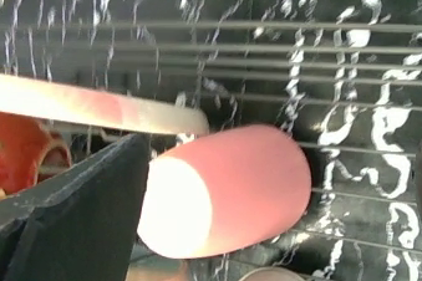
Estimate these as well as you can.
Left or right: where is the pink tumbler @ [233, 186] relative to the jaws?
Left.
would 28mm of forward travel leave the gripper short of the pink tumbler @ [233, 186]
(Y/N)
Y.
